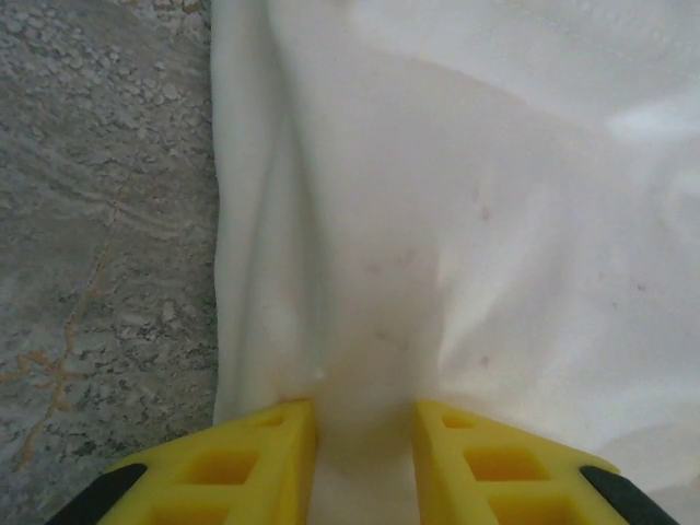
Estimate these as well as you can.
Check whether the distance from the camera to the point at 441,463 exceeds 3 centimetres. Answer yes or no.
Yes
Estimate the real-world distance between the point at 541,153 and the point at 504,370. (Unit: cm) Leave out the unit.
5.9
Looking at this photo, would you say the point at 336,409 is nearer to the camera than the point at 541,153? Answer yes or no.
Yes
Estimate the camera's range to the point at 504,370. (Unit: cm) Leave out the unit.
10.3
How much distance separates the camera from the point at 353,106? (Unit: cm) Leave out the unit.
9.9
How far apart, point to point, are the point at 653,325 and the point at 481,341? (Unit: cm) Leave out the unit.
5.8
